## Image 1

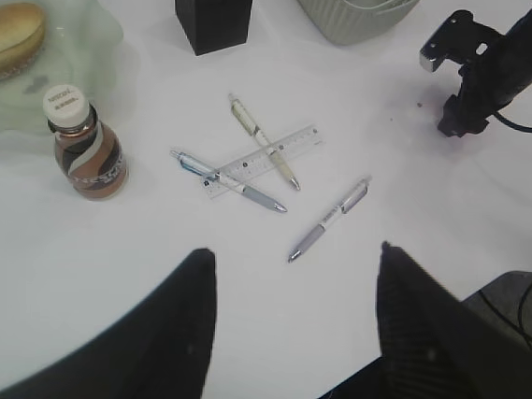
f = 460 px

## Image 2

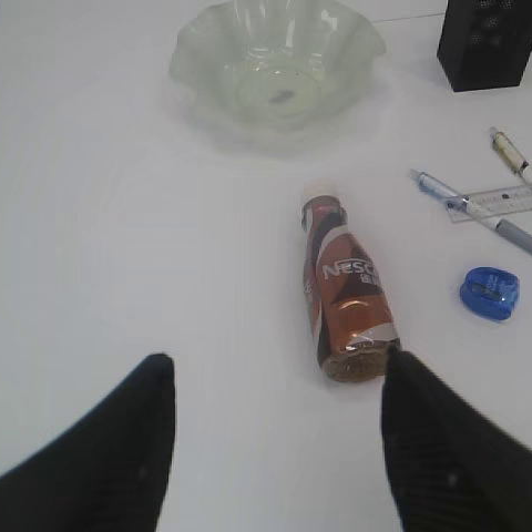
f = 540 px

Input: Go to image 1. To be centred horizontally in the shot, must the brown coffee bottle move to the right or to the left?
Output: right
